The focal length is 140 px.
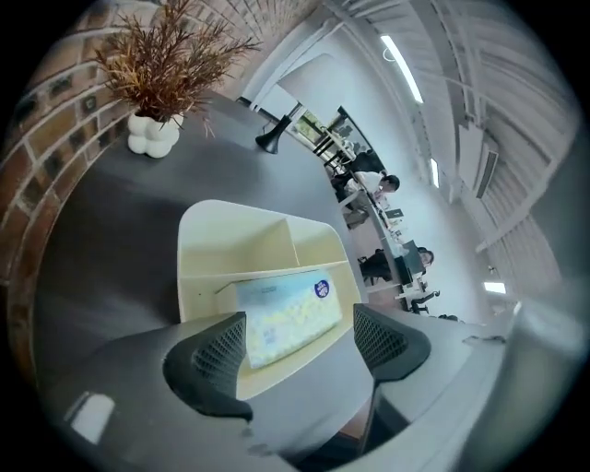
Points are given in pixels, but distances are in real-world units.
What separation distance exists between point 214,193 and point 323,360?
433mm

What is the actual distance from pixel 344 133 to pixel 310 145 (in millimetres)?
988

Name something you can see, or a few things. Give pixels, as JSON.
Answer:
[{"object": "tissue pack", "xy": [286, 318]}]

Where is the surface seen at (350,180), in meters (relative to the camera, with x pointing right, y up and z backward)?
(0.748, 0.810, -1.834)

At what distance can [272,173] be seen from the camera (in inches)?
15.96

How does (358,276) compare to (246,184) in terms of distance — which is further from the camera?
(358,276)

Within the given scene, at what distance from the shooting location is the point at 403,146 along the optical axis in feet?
9.917

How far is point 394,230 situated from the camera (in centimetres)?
149.8

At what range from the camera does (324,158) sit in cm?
332.0

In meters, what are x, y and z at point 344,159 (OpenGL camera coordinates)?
(1.061, 1.778, -2.884)

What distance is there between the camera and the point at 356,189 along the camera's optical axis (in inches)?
68.75

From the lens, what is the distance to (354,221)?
6.493 ft

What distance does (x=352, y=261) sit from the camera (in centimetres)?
51.4

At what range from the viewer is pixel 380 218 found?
1.414 m

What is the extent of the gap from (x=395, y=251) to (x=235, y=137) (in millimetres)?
1543

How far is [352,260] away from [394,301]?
3888 mm

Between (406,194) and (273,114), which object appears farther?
(406,194)

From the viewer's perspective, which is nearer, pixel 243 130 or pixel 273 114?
pixel 243 130
